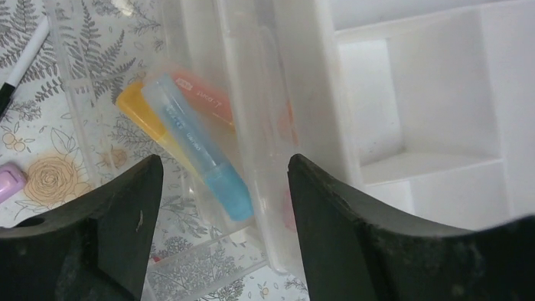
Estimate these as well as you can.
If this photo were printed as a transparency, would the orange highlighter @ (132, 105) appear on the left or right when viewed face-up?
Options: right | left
left
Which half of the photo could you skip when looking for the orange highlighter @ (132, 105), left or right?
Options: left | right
right
